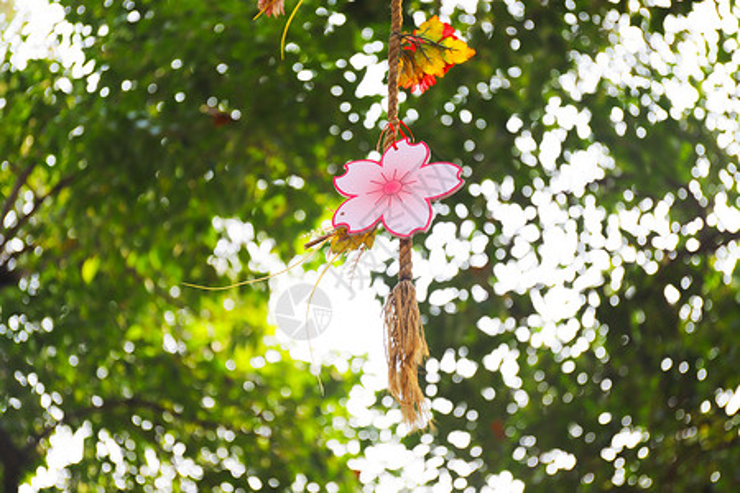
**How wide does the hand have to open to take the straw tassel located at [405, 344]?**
Around 3 cm.

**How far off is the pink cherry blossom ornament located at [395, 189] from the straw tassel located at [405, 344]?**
Around 10 cm.

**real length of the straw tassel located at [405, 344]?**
Around 12 cm.

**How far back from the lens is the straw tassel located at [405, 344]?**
Around 78 cm.

